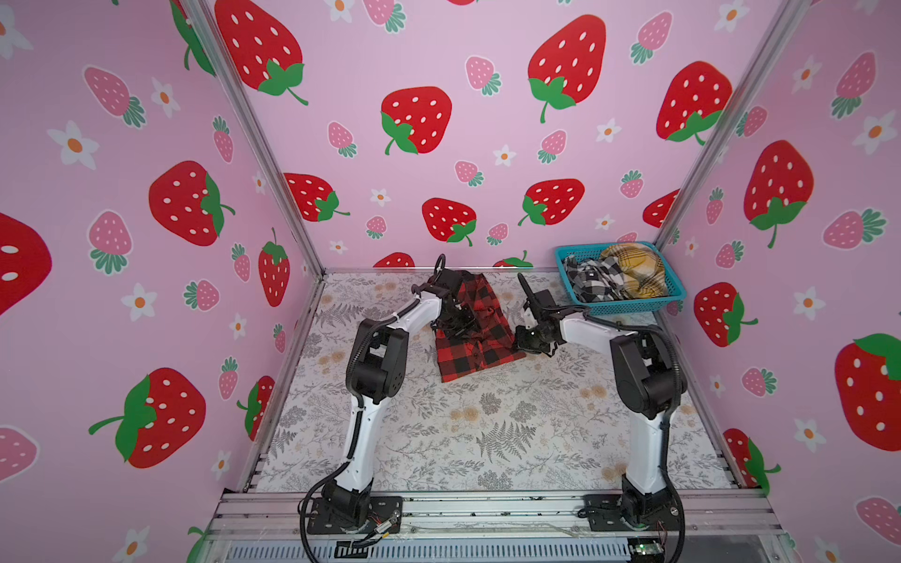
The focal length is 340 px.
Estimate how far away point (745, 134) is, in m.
0.832
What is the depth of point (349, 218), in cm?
110.8
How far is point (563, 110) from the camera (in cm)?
86.8
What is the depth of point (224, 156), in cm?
79.0
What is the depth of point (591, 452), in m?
0.842
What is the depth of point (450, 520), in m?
0.745
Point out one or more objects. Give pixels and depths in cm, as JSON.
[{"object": "aluminium front rail frame", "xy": [250, 526], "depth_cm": 74.0}, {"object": "black white plaid shirt", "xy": [601, 279], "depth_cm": 107.7}, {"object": "yellow plaid shirt", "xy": [644, 274], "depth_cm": 109.2}, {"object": "teal plastic basket", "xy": [624, 277], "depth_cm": 110.4}]
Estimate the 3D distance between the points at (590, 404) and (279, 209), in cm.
105.3
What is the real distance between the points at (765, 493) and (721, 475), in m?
0.090
